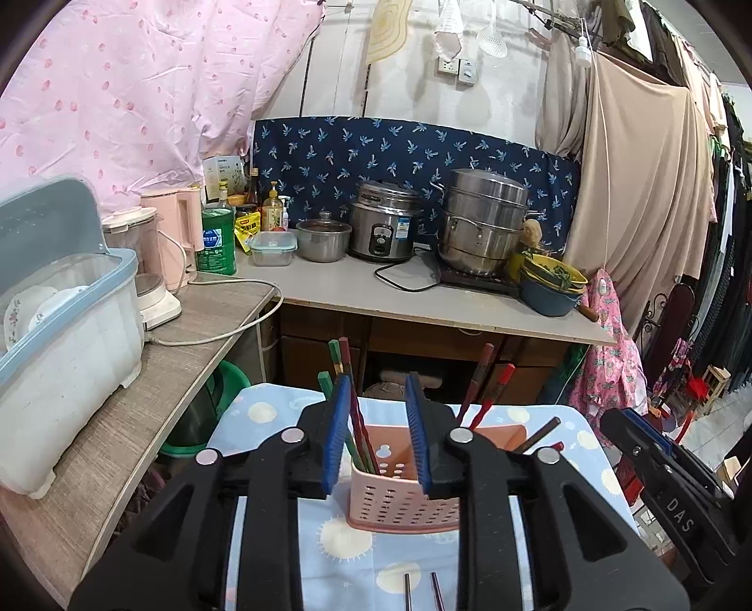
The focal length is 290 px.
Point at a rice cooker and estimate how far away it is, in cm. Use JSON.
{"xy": [385, 213], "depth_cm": 89.9}
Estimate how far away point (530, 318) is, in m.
0.78
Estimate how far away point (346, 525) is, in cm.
27.6
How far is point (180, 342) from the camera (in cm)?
43.0
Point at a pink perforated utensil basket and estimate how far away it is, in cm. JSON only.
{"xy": [390, 501], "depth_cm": 23.5}
